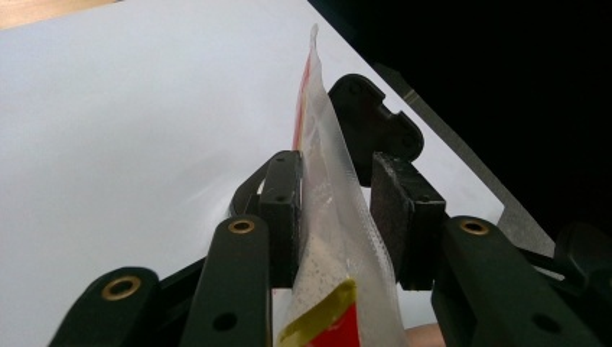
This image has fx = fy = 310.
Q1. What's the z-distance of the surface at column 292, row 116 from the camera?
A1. I'd say 36.9 centimeters.

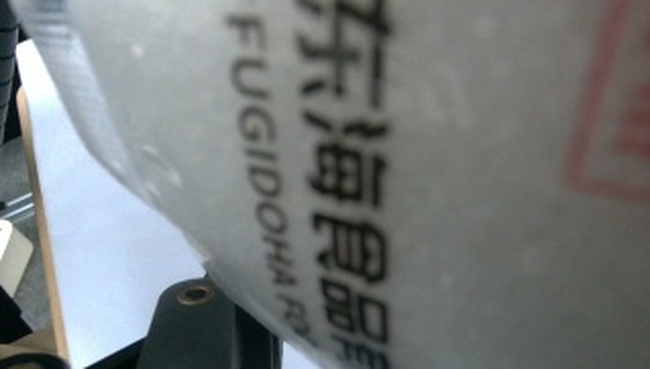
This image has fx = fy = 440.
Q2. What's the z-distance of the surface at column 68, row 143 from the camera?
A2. I'd say 26.5 centimeters.

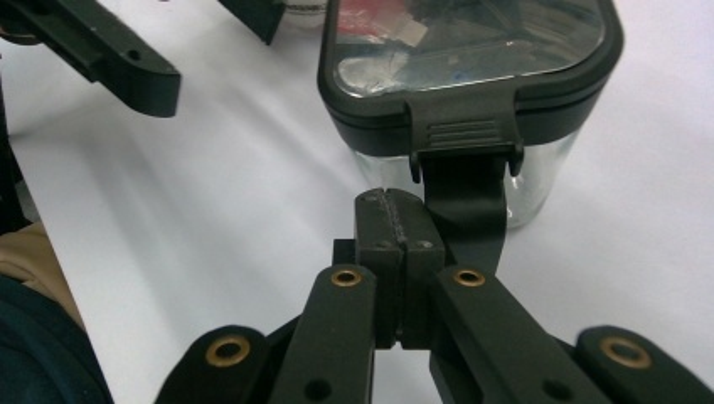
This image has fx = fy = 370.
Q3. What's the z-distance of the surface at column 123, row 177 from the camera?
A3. I'd say 23.4 centimeters.

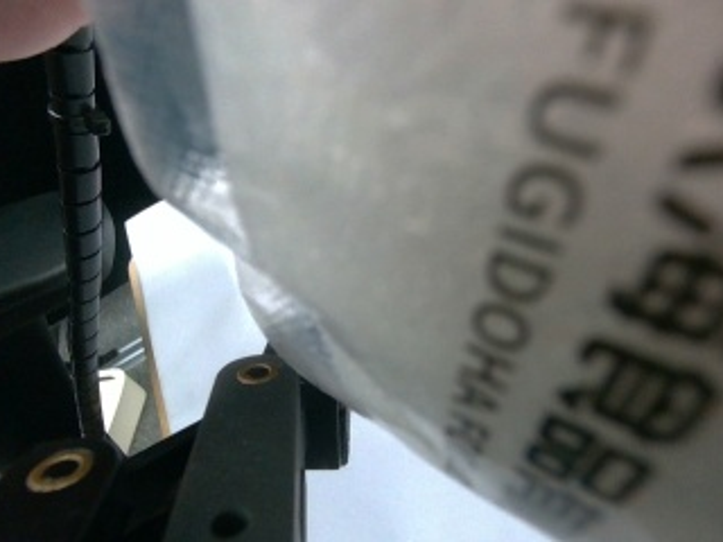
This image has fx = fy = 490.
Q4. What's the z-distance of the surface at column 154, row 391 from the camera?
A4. I'd say 28.7 centimeters.

